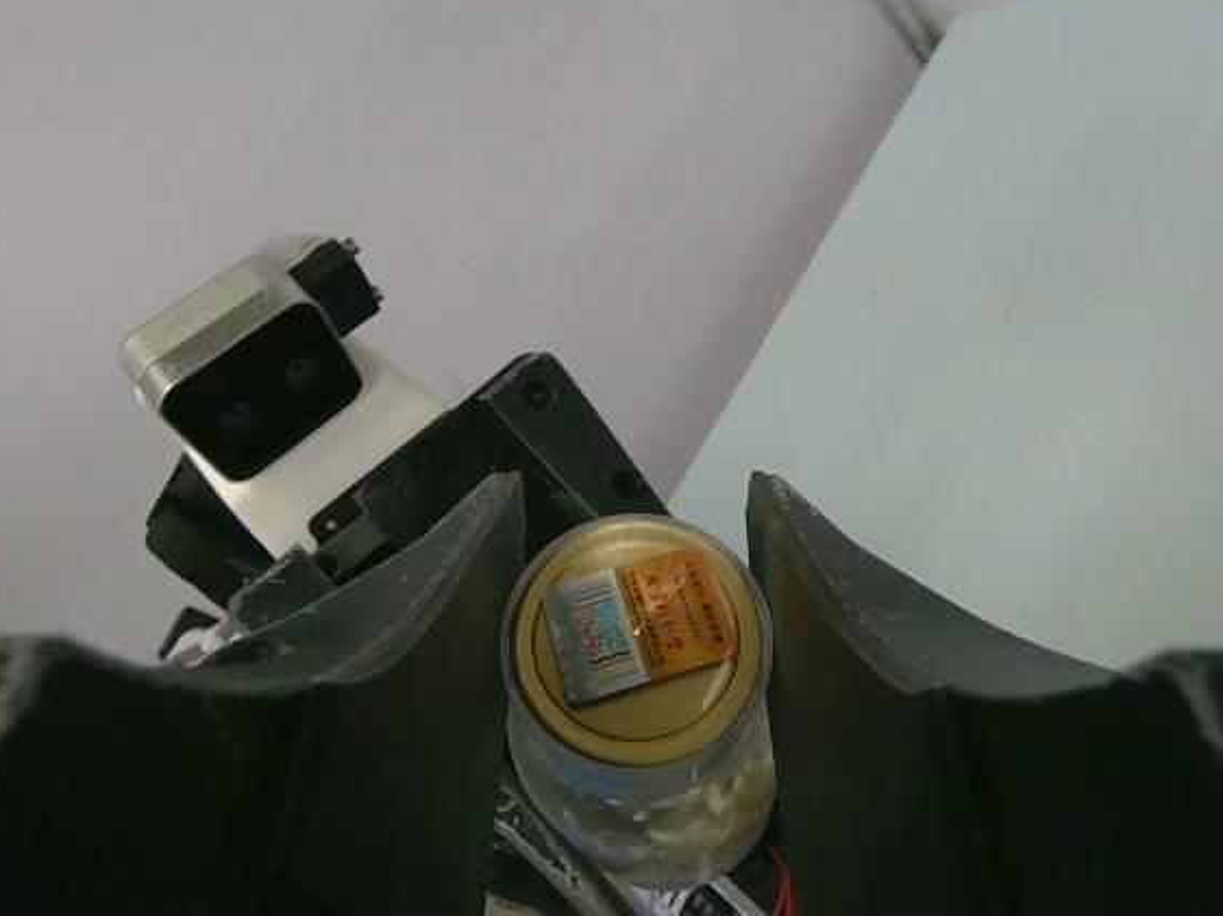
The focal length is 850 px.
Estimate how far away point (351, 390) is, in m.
0.233
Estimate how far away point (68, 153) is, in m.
0.559
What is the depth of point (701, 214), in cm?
84.5
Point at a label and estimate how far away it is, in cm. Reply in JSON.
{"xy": [649, 621], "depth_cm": 13.1}
